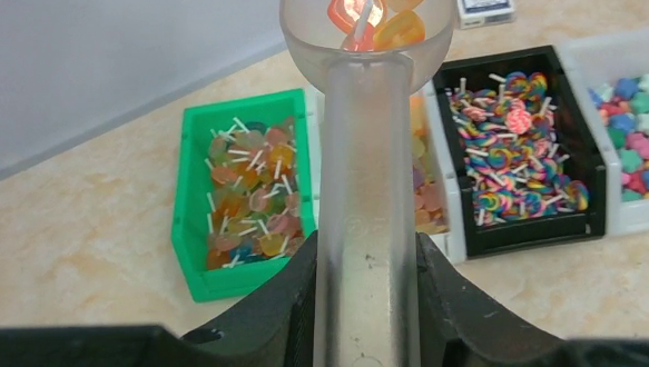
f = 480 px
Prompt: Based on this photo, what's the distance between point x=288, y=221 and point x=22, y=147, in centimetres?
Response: 37 centimetres

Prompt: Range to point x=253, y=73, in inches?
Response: 24 inches

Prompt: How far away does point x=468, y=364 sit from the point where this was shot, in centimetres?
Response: 6 centimetres

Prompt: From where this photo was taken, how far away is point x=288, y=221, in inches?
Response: 18 inches

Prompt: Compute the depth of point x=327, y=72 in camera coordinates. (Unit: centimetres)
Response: 14 centimetres

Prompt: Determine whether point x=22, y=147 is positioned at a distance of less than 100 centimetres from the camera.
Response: yes

